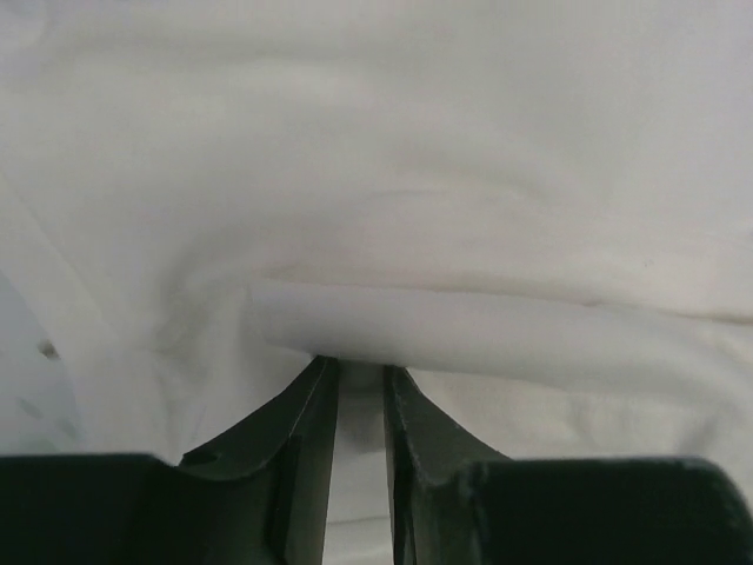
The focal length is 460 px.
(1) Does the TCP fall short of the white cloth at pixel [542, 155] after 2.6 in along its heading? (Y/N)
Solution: N
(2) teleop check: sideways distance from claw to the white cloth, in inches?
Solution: 2.2 in to the right
